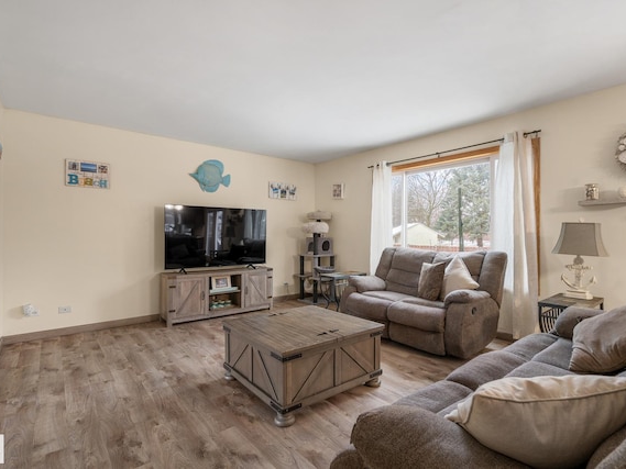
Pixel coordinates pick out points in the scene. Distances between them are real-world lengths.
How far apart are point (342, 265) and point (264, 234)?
1399mm

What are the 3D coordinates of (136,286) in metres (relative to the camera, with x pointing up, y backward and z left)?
(-0.65, -4.15, 2.20)

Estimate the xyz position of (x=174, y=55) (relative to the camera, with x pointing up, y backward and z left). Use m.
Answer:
(1.28, -2.36, 0.98)

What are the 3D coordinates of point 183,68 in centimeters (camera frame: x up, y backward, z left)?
(128, -254, 99)

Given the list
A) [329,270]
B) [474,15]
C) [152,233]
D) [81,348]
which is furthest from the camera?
[329,270]

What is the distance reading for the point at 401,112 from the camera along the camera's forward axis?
3377 mm

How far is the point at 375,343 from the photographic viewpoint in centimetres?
244

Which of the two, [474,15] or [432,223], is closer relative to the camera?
[474,15]

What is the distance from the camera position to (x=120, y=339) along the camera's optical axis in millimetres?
3515

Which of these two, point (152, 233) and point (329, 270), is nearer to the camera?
point (152, 233)

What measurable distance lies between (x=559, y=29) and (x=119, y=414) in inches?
143

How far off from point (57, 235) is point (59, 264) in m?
0.31

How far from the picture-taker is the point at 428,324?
2.90 meters

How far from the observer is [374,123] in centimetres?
373

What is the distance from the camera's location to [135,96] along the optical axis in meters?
3.05

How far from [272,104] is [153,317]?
3051 millimetres

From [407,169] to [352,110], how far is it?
1501 millimetres

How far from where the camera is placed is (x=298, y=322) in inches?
101

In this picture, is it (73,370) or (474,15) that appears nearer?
(474,15)

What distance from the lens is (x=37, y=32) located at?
6.91 ft

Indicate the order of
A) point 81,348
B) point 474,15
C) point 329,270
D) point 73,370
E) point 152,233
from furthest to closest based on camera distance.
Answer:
1. point 329,270
2. point 152,233
3. point 81,348
4. point 73,370
5. point 474,15

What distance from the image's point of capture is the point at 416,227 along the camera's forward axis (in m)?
4.48

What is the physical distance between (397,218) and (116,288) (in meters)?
3.77
